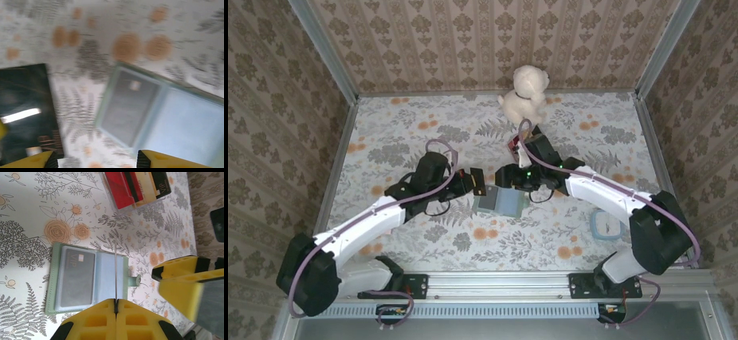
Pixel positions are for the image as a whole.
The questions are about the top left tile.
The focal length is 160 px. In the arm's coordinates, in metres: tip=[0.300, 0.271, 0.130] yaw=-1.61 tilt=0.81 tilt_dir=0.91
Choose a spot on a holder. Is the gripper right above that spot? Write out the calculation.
Holder: at (155, 113)
Spot straight below the gripper: (159, 128)
Error right in the picture ~ -0.004 m
Error up in the picture ~ 0.016 m
Picture right, in the arm's axes = (cos(yaw), sin(yaw)) = (cos(-1.61), sin(-1.61)) = (-0.039, -0.999)
Picture up, in the arm's axes = (-sin(yaw), cos(yaw)) = (0.999, -0.039)
Move = error right * picture right + error up * picture up = -0.004 * (-0.039, -0.999) + 0.016 * (0.999, -0.039) = (0.016, 0.003) m
Target = tip + move = (0.300, 0.271) + (0.016, 0.003) = (0.316, 0.274) m
Length of the move = sqrt(0.016**2 + 0.003**2) = 0.016 m
Lined up (within 0.02 m)? 0.016 < 0.02, so yes
